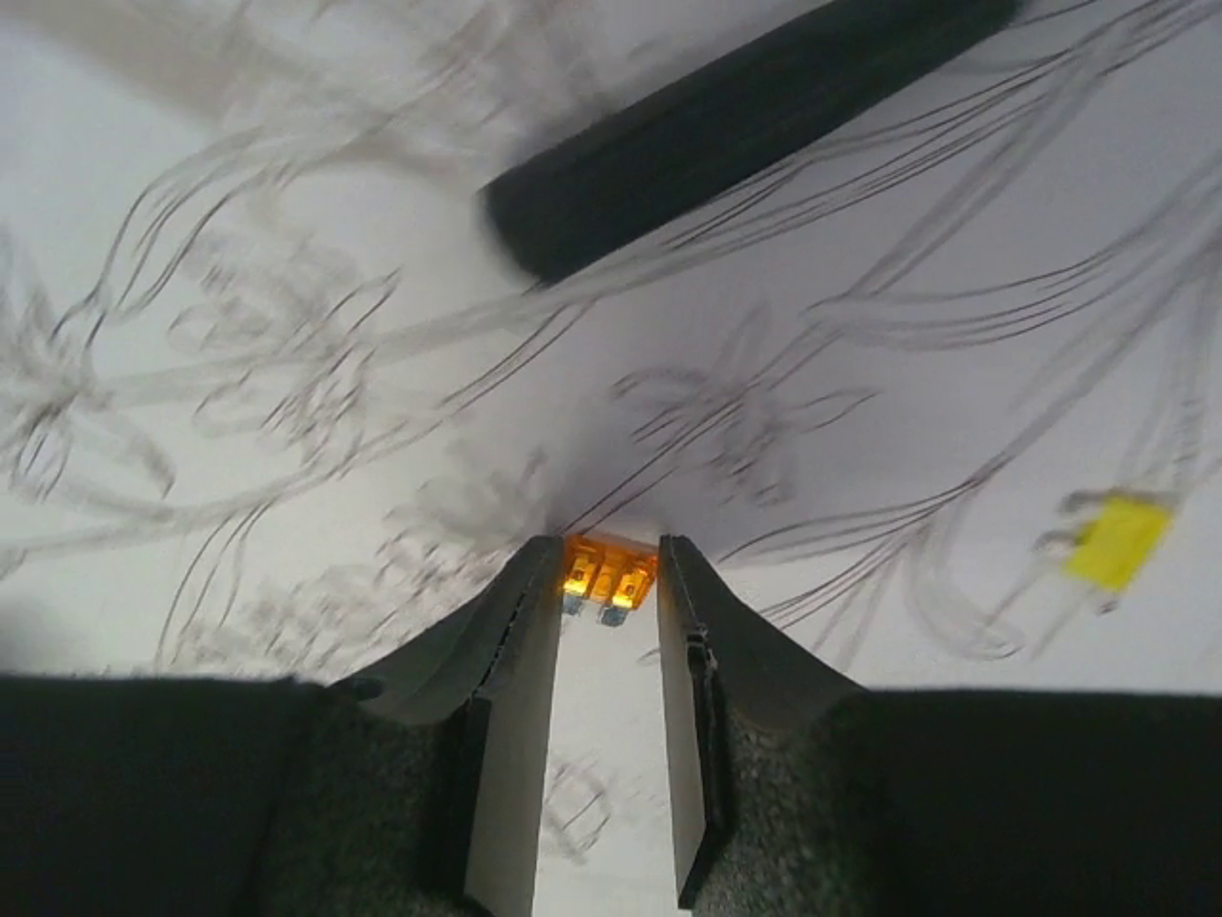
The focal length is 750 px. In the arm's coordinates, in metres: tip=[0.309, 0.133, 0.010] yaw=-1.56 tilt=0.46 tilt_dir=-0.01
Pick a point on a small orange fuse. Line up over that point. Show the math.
Small orange fuse: pixel (613, 572)
Where the gripper would land: (588, 553)
Offset right in the picture ≈ 0.005 m
Offset up in the picture ≈ -0.004 m
Picture right, in the arm's axes = (cos(yaw), sin(yaw)) = (cos(-1.56), sin(-1.56)) = (0.011, -1.000)
Picture up, in the arm's axes = (-sin(yaw), cos(yaw)) = (1.000, 0.011)
Move = offset right × picture right + offset up × picture up = 0.005 × (0.011, -1.000) + (-0.004) × (1.000, 0.011) = (-0.004, -0.005) m
Target = tip + move = (0.309, 0.133) + (-0.004, -0.005) = (0.305, 0.128) m
Length of the move = √((-0.004)² + (-0.005)²) = 0.006 m
Lined up before moving (within 0.02 m)? 0.006 < 0.02, so yes
